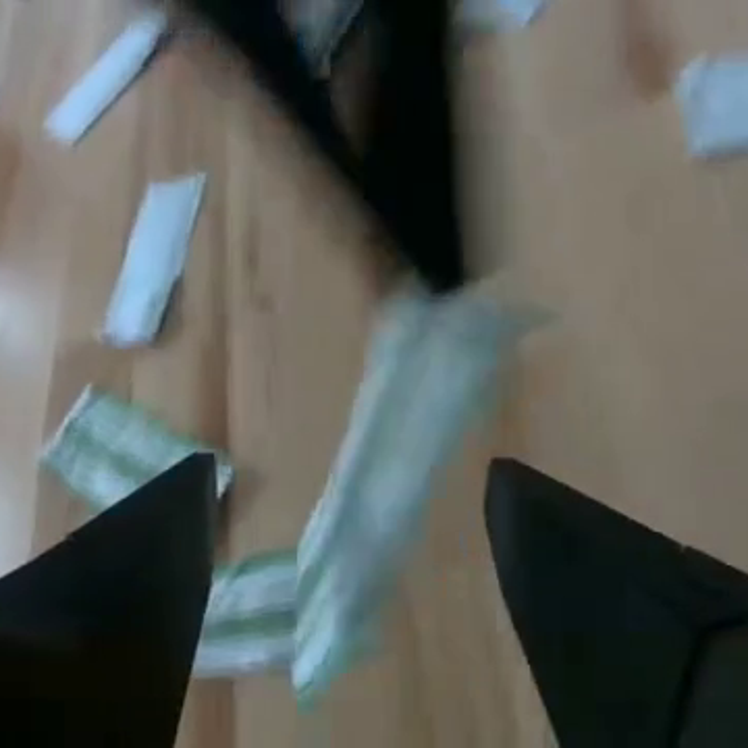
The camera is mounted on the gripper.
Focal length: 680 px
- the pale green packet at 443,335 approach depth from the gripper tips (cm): 12.1
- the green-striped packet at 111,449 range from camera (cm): 26.1
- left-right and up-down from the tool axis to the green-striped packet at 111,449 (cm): left: 8.5, down: 5.9
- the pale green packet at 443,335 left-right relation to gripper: right
